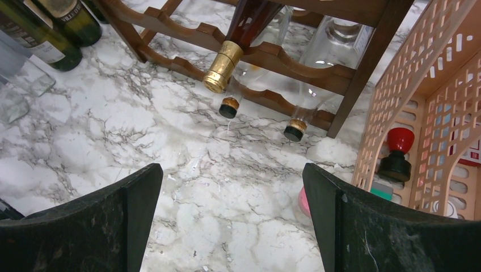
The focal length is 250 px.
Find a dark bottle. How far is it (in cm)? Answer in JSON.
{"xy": [256, 11], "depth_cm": 31.9}
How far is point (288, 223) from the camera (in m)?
0.370
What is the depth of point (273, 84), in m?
0.459
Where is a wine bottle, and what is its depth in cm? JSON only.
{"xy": [29, 26], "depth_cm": 44.6}
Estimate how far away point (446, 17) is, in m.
0.227
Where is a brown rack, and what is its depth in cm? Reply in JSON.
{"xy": [378, 13], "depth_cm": 19.5}
